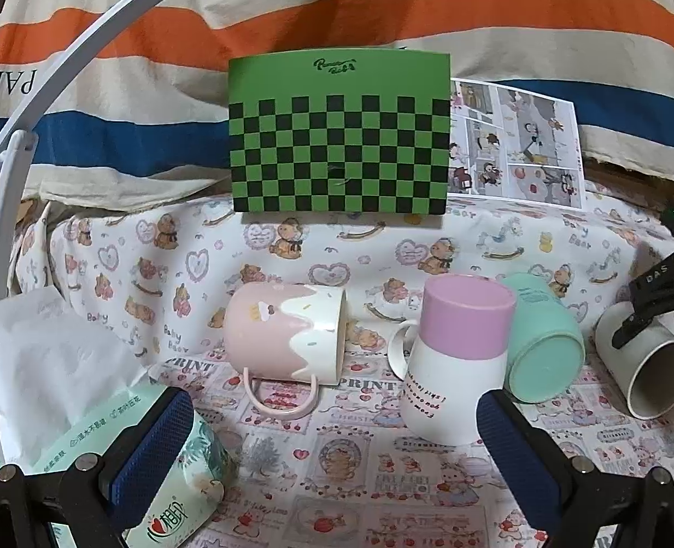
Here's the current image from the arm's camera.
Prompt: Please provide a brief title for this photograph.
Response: Assorted Mugs on Patterned Fabric

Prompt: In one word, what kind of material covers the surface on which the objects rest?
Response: Fabric

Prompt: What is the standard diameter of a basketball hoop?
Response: 18 inches (about 46 centimetres)

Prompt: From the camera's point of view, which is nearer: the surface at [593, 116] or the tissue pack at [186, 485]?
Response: the tissue pack at [186, 485]

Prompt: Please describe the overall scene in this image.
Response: Several mugs and cups in pink, white and mint green are arranged on a cloth printed with bears and hearts, some of them lying on their sides. A green box with a black checkered pattern and an illustrated sheet stand behind them, while a pale green and white package lies at the lower left. Dark gripper fingers are visible at the bottom of the frame.

